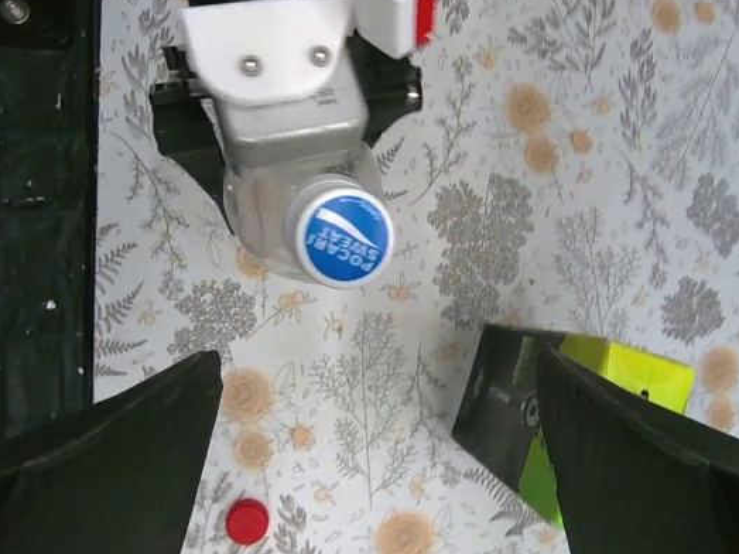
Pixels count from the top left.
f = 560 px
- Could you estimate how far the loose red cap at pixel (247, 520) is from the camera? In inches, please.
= 16.1
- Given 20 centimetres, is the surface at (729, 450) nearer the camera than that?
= Yes
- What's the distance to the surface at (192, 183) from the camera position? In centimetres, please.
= 42.3
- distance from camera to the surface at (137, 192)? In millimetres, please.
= 417
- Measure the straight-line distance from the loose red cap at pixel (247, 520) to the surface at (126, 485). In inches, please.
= 13.8
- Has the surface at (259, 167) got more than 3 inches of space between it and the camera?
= Yes
